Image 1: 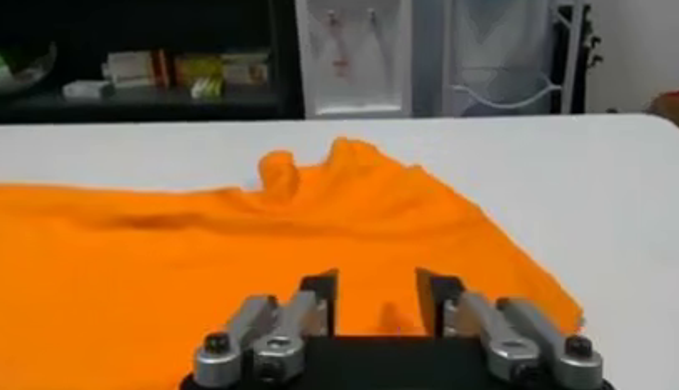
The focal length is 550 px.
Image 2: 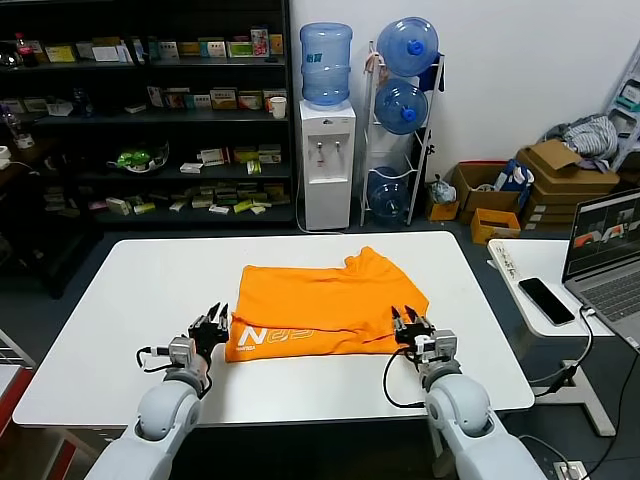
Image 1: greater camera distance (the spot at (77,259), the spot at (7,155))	the spot at (7,155)
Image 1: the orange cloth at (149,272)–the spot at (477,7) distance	156.3 centimetres
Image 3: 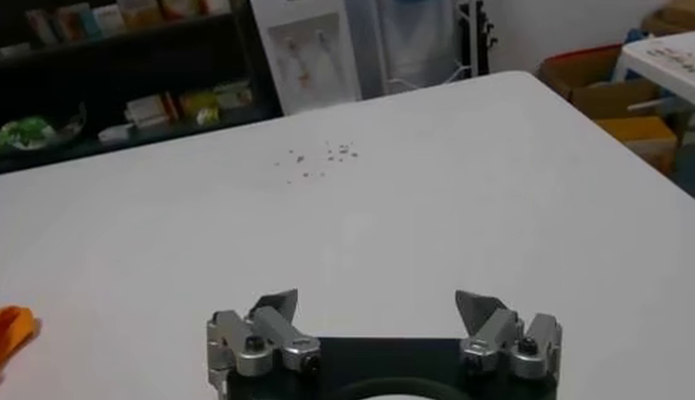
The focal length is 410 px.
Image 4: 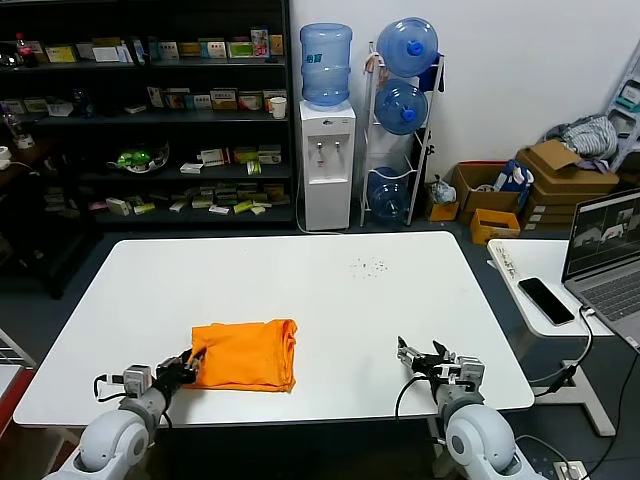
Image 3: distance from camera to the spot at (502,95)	54.9 centimetres
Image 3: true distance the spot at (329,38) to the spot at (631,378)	136.3 centimetres
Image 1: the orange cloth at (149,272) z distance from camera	38.6 centimetres
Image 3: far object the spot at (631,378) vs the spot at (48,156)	the spot at (48,156)
